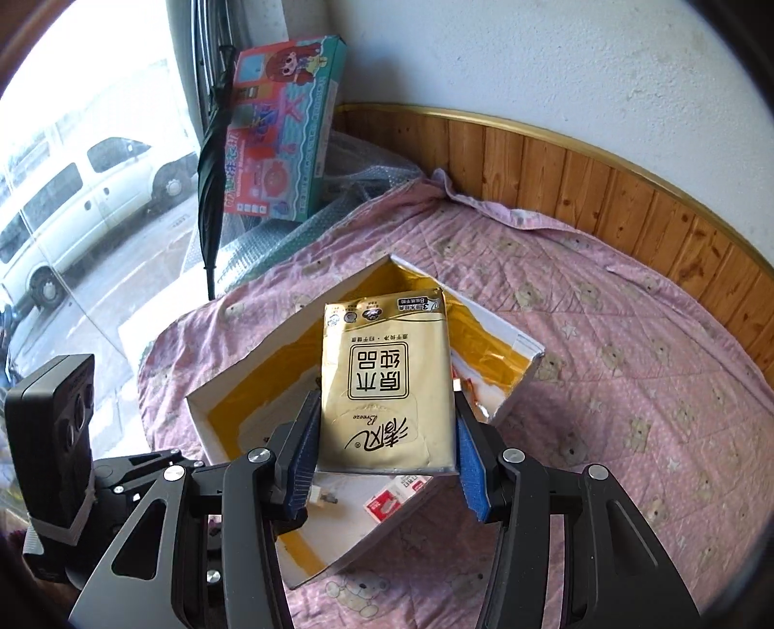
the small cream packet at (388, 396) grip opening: 4.8 centimetres
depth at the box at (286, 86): 51.2 centimetres
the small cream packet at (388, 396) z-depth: 10.2 centimetres
